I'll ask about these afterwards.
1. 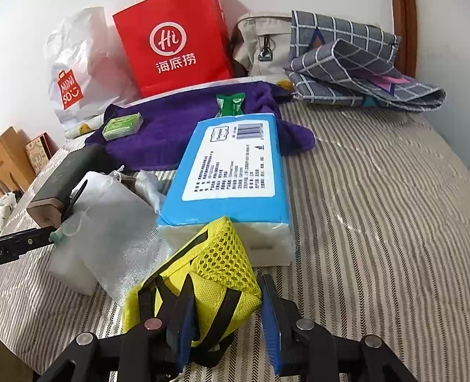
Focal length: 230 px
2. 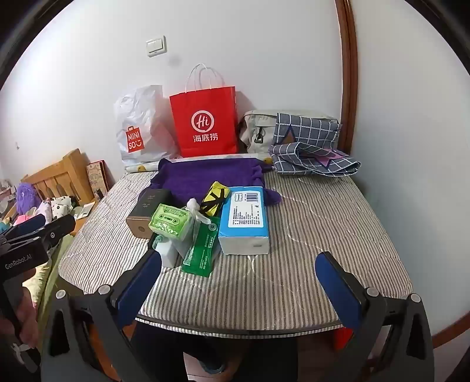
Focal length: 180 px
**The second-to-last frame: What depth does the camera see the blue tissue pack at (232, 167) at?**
About 17.5 cm from the camera.

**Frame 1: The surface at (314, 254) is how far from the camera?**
Around 17.6 cm.

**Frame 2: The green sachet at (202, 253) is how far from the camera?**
I'd estimate 33.2 cm.

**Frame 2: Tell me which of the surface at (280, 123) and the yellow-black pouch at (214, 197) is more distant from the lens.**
The surface at (280, 123) lies farther out.

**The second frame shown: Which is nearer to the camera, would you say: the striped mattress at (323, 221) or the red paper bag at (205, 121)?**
I'd say the striped mattress.

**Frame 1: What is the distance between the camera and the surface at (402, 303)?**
12.9 cm or so.

